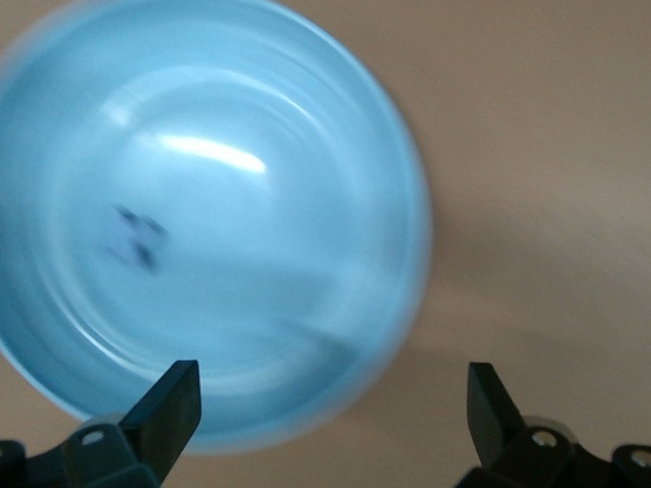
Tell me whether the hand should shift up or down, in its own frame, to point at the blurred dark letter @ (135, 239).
Up.
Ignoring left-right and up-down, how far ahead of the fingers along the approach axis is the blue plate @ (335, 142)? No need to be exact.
5 cm.
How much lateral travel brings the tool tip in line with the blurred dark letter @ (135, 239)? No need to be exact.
Left 10 cm.
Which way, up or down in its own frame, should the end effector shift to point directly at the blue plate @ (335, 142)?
Up.
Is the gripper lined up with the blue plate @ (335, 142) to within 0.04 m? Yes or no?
No.
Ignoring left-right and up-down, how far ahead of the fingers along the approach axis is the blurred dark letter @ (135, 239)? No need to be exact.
5 cm.
